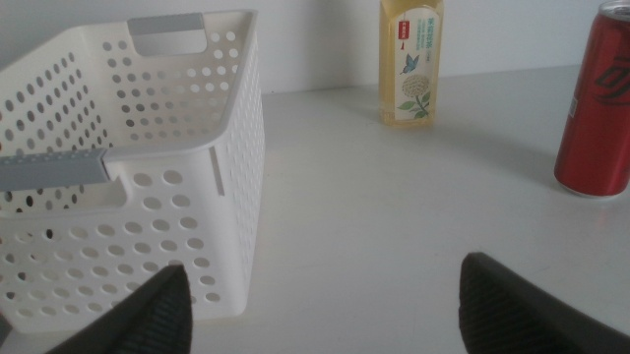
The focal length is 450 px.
With a gradient filter shading the upper part of the frame, which of the red can at pixel (594, 155) or the yellow-liquid bottle at pixel (411, 18) receives heavier shading?
a) the red can
b) the yellow-liquid bottle
Answer: b
If y increases upward from the bottom of the image, is the y of the red can at pixel (594, 155) minus the y of the yellow-liquid bottle at pixel (411, 18) positive or negative?
a) positive
b) negative
Answer: b
Scanning the photo from the right edge inward, does the red can at pixel (594, 155) show up earlier than the yellow-liquid bottle at pixel (411, 18)?
a) yes
b) no
Answer: a
If I want to set a napkin beside the red can at pixel (594, 155) on the side away from the yellow-liquid bottle at pixel (411, 18), which side of the red can at pixel (594, 155) is that in the image, left or right?
a) left
b) right
Answer: b
